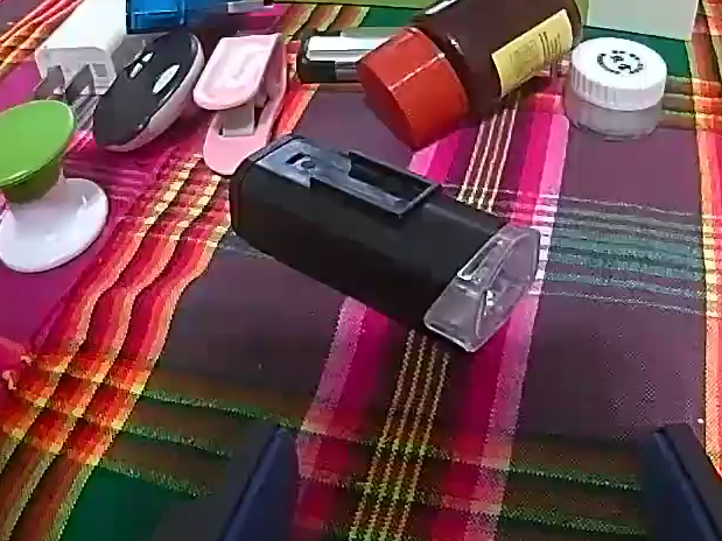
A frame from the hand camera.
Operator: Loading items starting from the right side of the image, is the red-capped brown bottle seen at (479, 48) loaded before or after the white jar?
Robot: After.
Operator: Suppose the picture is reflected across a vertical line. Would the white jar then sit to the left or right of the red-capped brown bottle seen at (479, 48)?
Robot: Left.
